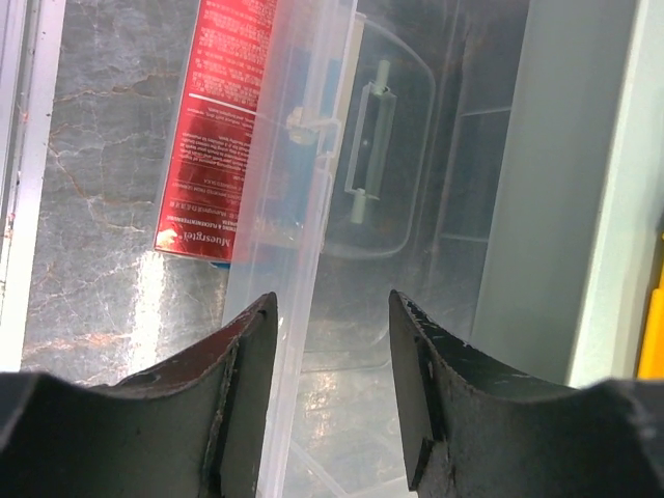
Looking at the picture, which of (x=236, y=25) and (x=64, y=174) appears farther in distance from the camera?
(x=64, y=174)

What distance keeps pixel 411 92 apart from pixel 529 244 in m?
0.27

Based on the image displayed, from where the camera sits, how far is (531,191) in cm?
13.7

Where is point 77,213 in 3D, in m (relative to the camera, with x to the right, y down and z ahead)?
(-0.185, -0.026, 0.285)

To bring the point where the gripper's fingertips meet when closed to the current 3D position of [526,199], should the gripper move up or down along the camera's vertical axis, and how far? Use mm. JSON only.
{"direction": "up", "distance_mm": 37}

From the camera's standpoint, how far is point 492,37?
39.6 centimetres

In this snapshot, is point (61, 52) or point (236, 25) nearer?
point (236, 25)

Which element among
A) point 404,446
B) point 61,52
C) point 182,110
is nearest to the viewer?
point 404,446

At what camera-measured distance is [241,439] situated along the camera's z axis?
0.304ft

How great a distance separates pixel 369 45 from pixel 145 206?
0.23 m

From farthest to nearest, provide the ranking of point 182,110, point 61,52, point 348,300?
point 348,300 > point 61,52 > point 182,110

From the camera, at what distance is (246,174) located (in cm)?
25.0

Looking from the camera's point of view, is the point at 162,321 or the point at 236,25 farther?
the point at 162,321

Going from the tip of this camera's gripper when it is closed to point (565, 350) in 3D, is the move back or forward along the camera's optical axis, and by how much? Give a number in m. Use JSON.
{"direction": "back", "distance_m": 0.029}

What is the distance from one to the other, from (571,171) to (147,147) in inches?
10.95

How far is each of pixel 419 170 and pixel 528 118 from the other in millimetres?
239

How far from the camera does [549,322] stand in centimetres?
12.6

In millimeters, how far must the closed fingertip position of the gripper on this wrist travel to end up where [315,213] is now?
44

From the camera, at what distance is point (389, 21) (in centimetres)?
35.7

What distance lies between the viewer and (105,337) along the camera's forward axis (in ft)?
0.97

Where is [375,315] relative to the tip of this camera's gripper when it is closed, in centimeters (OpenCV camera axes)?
(3.6, 4.0, 22.3)

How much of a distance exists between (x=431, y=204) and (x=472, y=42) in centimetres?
16.3

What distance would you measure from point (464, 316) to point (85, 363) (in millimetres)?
330

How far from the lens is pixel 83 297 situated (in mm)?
290

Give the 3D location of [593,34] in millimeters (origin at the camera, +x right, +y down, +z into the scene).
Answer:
(80, -68, 126)

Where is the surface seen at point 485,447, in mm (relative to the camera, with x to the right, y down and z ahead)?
(21, 28, 58)

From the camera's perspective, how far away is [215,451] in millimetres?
74
